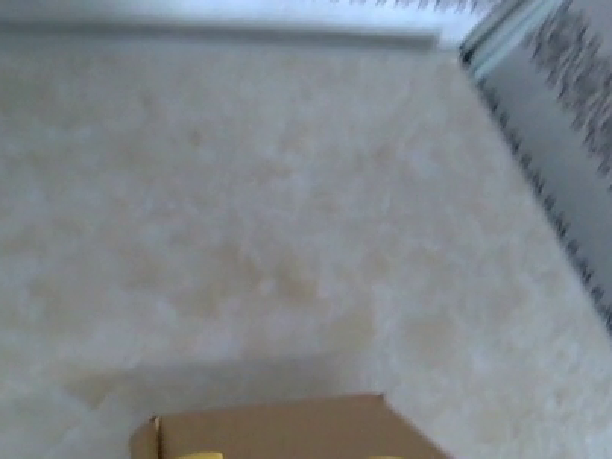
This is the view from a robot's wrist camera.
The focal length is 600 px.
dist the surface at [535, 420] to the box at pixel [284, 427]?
Approximately 27.2 cm.
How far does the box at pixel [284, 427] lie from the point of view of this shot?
Approximately 33.7 cm.
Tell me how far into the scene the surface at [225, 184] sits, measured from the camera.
Approximately 46.4 cm.
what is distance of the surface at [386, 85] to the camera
Approximately 62.1 cm.
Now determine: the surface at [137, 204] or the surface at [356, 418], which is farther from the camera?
The surface at [137, 204].
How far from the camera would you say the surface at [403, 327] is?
Approximately 48.2 cm.
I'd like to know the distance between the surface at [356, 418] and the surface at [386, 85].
Approximately 37.4 cm.
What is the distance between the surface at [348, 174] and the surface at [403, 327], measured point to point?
Approximately 14.4 cm.
